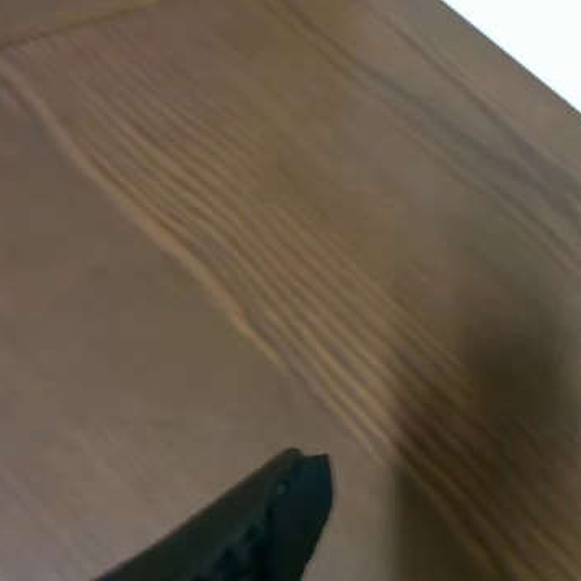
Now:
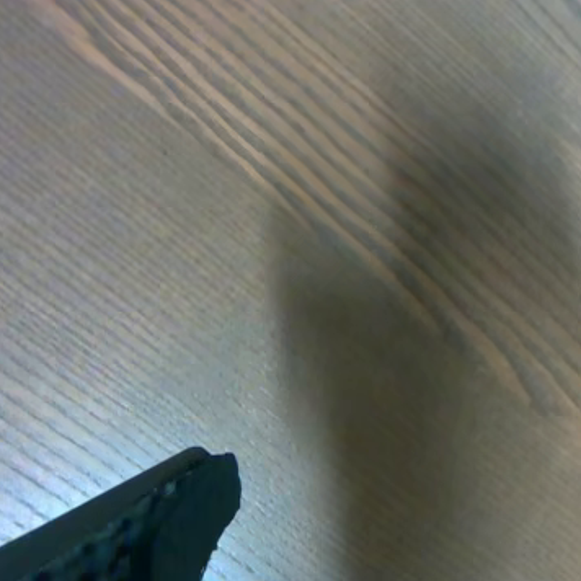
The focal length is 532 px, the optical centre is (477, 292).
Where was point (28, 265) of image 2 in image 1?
[165, 500]
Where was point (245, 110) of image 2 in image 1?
[348, 368]
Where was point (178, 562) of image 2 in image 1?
on the gripper
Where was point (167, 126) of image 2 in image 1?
[287, 382]
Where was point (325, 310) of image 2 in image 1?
[395, 551]
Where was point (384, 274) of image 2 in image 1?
[449, 517]
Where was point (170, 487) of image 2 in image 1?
on the gripper
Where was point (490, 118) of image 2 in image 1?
[547, 371]
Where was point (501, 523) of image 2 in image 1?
out of view
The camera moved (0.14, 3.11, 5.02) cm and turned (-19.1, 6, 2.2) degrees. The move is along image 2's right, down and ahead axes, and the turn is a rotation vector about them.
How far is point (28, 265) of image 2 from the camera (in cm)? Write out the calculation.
Match in image 1: (165, 500)
Lens distortion: too large to triangulate
Depth ≈ 20.5 cm
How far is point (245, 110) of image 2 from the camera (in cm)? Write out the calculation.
Match in image 1: (348, 368)
Lens distortion: small
Without the rotation = (348, 368) rotated by (19.1, -6, -2.2) degrees = (285, 195)
Parallax in y = 195 - 110 = 85 px
Pixels from centre = 195 - 292 = -97 px
Depth = (focal length * move down - pixels from centre * move ahead) / parallax = (532 * 3.11 - (-97) * 5.02) / 85 = (1654.52 - (-486.94)) / 85 = 2141.46 / 85 = 25.2 cm
